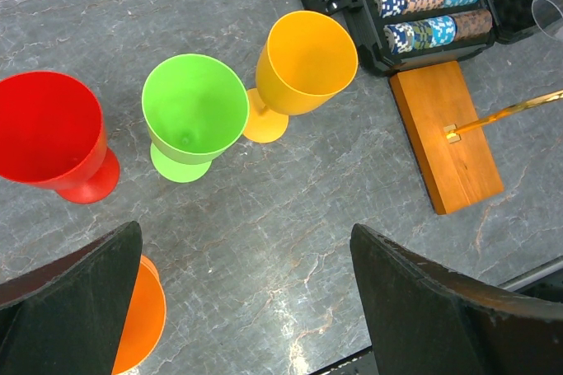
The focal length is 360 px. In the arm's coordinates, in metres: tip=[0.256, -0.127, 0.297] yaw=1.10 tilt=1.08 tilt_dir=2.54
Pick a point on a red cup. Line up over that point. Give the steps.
Red cup: pixel (36, 129)
Spot straight below the gripper: (193, 246)
Offset right in the image ~ -0.145 m
Offset up in the image ~ 0.098 m
Image right, in the arm's axes = (cos(yaw), sin(yaw)) = (cos(1.10), sin(1.10)) = (0.454, 0.891)
Image up, in the arm's axes = (-sin(yaw), cos(yaw)) = (-0.891, 0.454)
Move = offset right * image right + offset up * image up = -0.145 * (0.454, 0.891) + 0.098 * (-0.891, 0.454) = (-0.153, -0.085) m
Goal = tip + move = (0.256, -0.127) + (-0.153, -0.085) = (0.103, -0.212) m
Length of the move = sqrt((-0.153)**2 + (-0.085)**2) = 0.175 m
Already lined up (within 0.02 m)? 0.175 >= 0.02, so no
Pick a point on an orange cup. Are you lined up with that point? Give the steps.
Orange cup: pixel (308, 59)
Spot straight below the gripper: (193, 246)
Offset right in the image ~ 0.106 m
Offset up in the image ~ 0.189 m
Image right, in the arm's axes = (cos(yaw), sin(yaw)) = (cos(1.10), sin(1.10)) = (0.454, 0.891)
Image up, in the arm's axes = (-sin(yaw), cos(yaw)) = (-0.891, 0.454)
Move = offset right * image right + offset up * image up = 0.106 * (0.454, 0.891) + 0.189 * (-0.891, 0.454) = (-0.120, 0.180) m
Goal = tip + move = (0.256, -0.127) + (-0.120, 0.180) = (0.136, 0.053) m
Length of the move = sqrt((-0.120)**2 + 0.180**2) = 0.216 m
Lined up (within 0.02 m)? 0.216 >= 0.02, so no
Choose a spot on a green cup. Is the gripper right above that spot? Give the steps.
Green cup: pixel (194, 92)
Spot straight below the gripper: (193, 246)
Offset right in the image ~ -0.011 m
Offset up in the image ~ 0.140 m
Image right, in the arm's axes = (cos(yaw), sin(yaw)) = (cos(1.10), sin(1.10)) = (0.454, 0.891)
Image up, in the arm's axes = (-sin(yaw), cos(yaw)) = (-0.891, 0.454)
Move = offset right * image right + offset up * image up = -0.011 * (0.454, 0.891) + 0.140 * (-0.891, 0.454) = (-0.130, 0.054) m
Goal = tip + move = (0.256, -0.127) + (-0.130, 0.054) = (0.126, -0.073) m
Length of the move = sqrt((-0.130)**2 + 0.054**2) = 0.141 m
Lined up (within 0.02 m)? 0.141 >= 0.02, so no
